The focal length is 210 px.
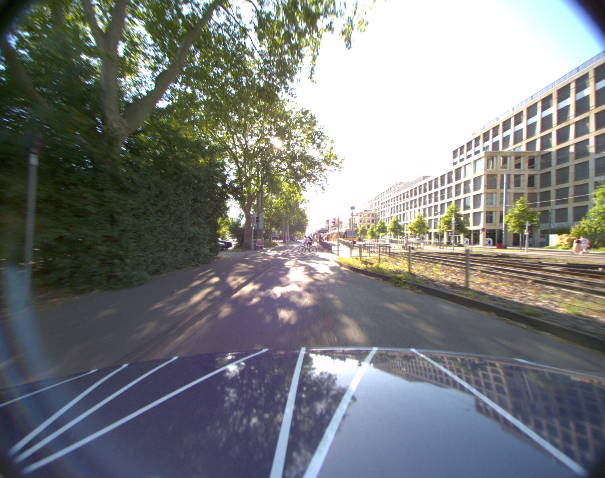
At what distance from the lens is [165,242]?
292 inches

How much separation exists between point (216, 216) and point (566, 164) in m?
60.1

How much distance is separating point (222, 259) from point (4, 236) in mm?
8917

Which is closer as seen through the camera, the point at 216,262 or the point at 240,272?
the point at 240,272

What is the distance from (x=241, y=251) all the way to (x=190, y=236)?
12.8 m

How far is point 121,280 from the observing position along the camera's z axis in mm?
5560

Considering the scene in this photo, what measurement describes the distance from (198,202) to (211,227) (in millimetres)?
2622

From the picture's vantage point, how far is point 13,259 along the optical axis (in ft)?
13.6

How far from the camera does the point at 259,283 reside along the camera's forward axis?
7.53 m

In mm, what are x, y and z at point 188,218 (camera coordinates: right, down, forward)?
(-4685, -918, 8670)

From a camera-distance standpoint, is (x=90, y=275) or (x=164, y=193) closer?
(x=90, y=275)

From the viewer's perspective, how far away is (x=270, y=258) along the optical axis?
1530cm

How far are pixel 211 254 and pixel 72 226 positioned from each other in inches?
261

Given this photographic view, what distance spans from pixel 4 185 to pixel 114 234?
8.39 feet

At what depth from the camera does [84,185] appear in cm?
497

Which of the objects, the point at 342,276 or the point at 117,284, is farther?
the point at 342,276

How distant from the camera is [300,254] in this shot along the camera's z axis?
63.2 feet

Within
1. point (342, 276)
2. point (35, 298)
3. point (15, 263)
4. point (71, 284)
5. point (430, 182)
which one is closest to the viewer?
point (15, 263)

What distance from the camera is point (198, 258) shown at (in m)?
9.52

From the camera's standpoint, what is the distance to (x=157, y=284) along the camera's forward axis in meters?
6.54

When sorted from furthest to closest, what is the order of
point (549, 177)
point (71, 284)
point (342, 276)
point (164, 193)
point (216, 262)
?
point (549, 177), point (216, 262), point (342, 276), point (164, 193), point (71, 284)

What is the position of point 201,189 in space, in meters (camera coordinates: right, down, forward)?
(-4.39, -2.23, 9.10)

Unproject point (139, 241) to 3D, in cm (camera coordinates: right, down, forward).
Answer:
(-490, 0, 635)
